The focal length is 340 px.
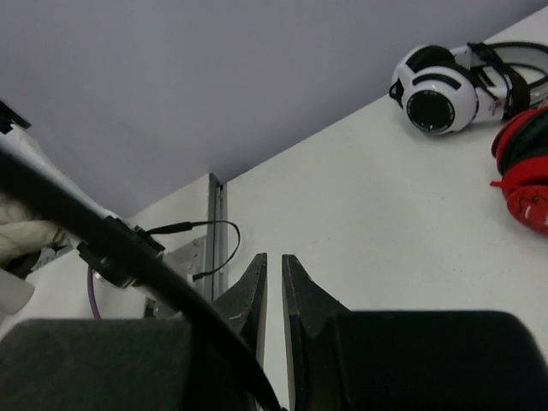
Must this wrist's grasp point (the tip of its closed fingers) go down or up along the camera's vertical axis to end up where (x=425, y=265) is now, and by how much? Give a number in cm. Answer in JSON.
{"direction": "down", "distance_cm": 4.1}

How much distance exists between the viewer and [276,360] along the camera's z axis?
388 millimetres

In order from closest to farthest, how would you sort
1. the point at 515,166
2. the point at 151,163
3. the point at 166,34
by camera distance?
the point at 515,166 < the point at 166,34 < the point at 151,163

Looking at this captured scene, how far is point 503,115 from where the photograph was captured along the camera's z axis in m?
0.42

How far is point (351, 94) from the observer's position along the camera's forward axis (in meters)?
0.66

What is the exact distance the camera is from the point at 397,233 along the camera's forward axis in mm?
416

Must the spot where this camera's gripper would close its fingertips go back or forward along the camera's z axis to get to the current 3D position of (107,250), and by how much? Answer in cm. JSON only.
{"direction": "back", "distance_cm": 10.1}

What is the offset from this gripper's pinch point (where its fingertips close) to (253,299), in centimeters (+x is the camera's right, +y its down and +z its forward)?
(-0.5, 0.2, -5.5)

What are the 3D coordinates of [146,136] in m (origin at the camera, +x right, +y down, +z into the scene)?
(-0.264, -0.143, 0.673)

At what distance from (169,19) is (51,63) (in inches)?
8.53

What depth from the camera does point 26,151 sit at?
1.447 feet

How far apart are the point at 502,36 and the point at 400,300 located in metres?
0.50

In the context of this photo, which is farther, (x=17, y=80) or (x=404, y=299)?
(x=17, y=80)

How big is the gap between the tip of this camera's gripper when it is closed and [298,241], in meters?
0.35

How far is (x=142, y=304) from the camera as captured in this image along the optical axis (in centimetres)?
57.3

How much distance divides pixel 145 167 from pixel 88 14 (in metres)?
0.29

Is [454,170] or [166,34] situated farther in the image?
[166,34]

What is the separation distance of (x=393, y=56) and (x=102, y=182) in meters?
0.65

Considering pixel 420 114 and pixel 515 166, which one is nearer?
pixel 515 166

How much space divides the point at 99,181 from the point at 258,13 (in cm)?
47.7

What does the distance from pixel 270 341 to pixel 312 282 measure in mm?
332

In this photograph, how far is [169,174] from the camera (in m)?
0.74

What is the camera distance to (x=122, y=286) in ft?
1.41

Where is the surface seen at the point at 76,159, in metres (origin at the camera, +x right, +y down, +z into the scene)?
(-0.416, -0.099, 0.688)

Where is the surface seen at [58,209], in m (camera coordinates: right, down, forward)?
(-0.029, 0.000, 0.044)

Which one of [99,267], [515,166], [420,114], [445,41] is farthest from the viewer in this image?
[445,41]

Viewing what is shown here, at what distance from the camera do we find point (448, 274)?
353mm
